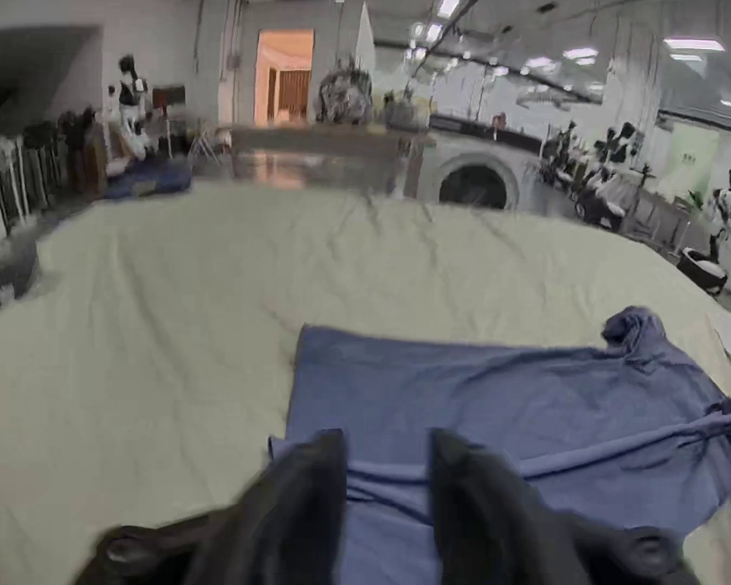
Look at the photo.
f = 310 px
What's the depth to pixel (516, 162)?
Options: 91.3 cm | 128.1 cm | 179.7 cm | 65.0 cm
128.1 cm
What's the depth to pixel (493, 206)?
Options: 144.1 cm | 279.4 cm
144.1 cm
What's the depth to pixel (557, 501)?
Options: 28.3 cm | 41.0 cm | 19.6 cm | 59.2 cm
19.6 cm
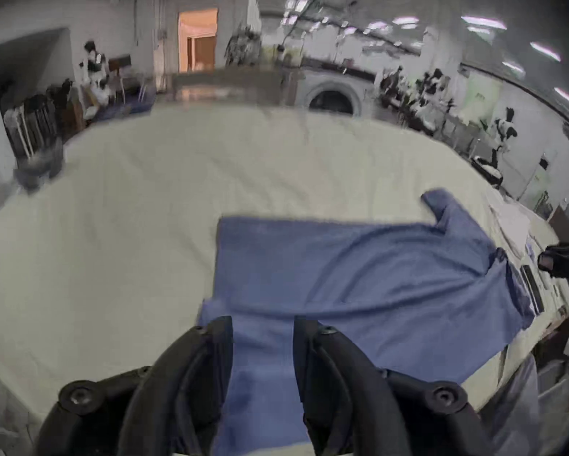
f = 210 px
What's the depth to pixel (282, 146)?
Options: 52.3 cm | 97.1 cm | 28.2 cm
52.3 cm
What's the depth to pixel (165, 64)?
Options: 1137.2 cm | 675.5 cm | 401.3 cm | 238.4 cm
401.3 cm
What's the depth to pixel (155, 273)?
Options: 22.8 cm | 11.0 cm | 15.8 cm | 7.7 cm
22.8 cm
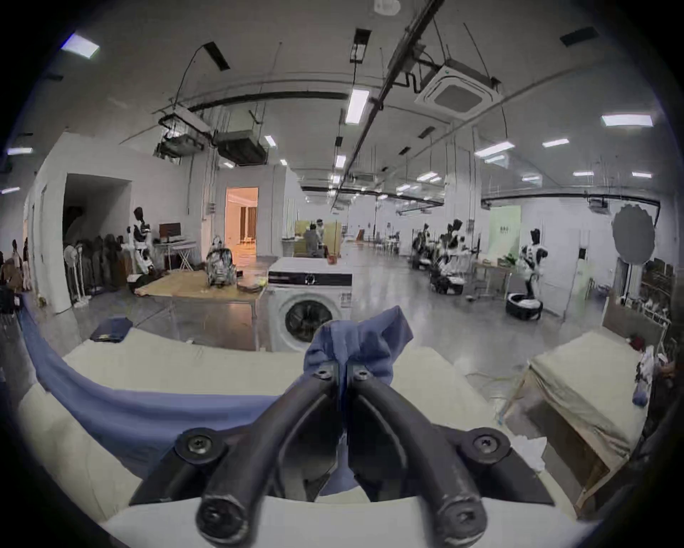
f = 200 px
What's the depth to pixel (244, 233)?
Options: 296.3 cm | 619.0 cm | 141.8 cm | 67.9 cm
619.0 cm
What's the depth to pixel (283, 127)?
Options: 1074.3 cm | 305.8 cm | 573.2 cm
573.2 cm
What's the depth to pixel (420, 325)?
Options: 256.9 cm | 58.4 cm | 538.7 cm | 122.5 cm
256.9 cm
